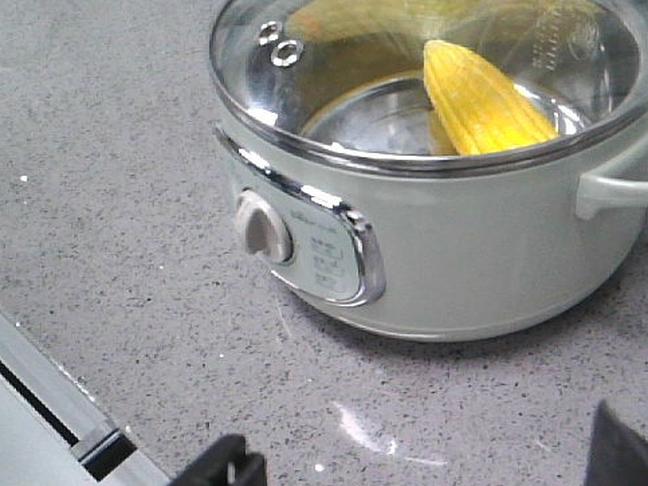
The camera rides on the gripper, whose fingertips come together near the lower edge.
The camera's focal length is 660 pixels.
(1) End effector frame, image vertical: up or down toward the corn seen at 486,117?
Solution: up
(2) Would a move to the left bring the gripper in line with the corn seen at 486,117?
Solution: no
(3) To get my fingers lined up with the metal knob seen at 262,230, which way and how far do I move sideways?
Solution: left 3.0 inches
